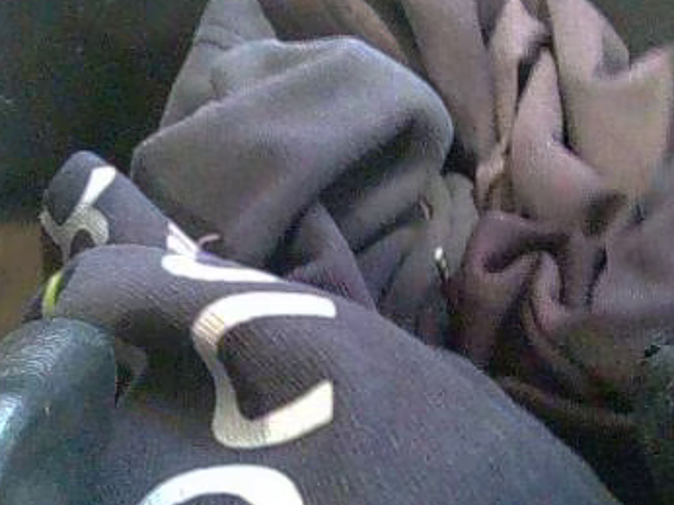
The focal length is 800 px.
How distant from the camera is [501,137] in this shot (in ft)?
0.696

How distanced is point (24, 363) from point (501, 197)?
0.139m

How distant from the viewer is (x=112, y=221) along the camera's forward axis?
0.163 m

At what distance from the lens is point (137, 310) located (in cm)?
11.1

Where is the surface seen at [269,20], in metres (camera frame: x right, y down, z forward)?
(-0.018, -0.060, 0.208)

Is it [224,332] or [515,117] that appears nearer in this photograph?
[224,332]

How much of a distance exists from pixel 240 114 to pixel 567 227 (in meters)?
0.077

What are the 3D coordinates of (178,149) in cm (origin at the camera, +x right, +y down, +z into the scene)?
(-3.7, -2.3, 18.0)

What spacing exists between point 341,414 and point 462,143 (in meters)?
0.131

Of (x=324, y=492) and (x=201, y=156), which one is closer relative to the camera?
(x=324, y=492)

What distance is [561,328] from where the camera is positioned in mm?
148

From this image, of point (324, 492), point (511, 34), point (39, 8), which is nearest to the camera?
point (324, 492)

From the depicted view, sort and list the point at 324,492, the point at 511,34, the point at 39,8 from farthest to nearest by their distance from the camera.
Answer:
the point at 511,34, the point at 39,8, the point at 324,492

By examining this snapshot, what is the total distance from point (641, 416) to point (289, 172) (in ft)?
0.308

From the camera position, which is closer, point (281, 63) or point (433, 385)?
point (433, 385)

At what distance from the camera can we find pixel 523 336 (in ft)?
0.517

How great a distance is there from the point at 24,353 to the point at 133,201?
0.299 ft

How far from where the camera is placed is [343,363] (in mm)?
102

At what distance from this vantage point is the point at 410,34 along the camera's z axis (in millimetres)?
205

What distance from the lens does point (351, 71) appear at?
0.184 m

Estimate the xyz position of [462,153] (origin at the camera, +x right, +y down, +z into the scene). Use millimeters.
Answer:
(33, -26, 212)

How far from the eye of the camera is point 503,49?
0.219m
